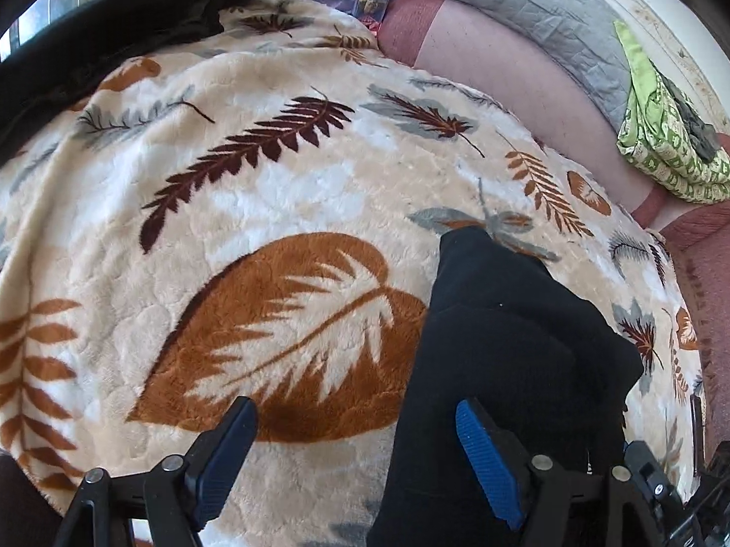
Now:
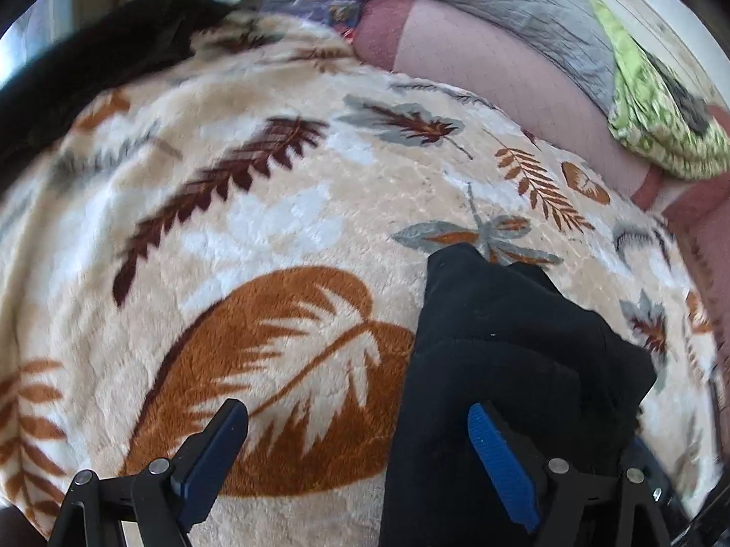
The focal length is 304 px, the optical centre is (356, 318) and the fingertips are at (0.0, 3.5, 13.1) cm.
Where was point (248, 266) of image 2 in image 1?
[276, 227]
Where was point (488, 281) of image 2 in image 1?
[496, 259]
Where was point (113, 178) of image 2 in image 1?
[145, 135]
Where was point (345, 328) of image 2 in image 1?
[363, 290]
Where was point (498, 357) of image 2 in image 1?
[503, 323]
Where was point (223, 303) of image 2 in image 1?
[250, 257]
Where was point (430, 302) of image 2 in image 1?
[443, 273]
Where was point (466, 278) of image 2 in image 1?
[476, 255]
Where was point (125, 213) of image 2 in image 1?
[156, 167]
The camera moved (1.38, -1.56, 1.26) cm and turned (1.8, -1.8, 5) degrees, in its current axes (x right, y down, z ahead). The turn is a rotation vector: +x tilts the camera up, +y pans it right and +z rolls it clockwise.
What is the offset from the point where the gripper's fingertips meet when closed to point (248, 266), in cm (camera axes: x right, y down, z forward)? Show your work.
Match in image 1: (276, 227)
Lens distortion: small
With the camera's turn undone = (276, 227) rotated by (-1.8, 1.8, -5) degrees = (280, 245)
Disparity in x = 280 − 248 = 32 px
Pixels from centre = 280 − 356 = -76 px
Depth = (focal length × move right − pixels from centre × move ahead) / disparity = (304 × 1.38 − (-76) × 1.26) / 32 = (419.52 − (-95.76)) / 32 = 515.28 / 32 = 16.1 cm
Right of the camera ≈ -6.1 cm
Down from the camera ≈ -2.9 cm
From the fingertips = (right, down, depth) − fingertips = (-6.1, -2.9, 16.1) − (0.0, 3.5, 13.1) = (-6.1, -6.4, 3.0) cm
If I closed now, would that point be between the fingertips? no
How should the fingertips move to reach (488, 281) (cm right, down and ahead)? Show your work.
Match in image 1: (496, 259)
Lens distortion: too large to triangulate
Depth by eye ≈ 13.7 cm
Right of the camera ≈ 6.4 cm
Down from the camera ≈ -1.8 cm
From the fingertips = (right, down, depth) − fingertips = (6.4, -1.8, 13.7) − (0.0, 3.5, 13.1) = (6.4, -5.3, 0.6) cm
If I closed now, would that point be between the fingertips? no
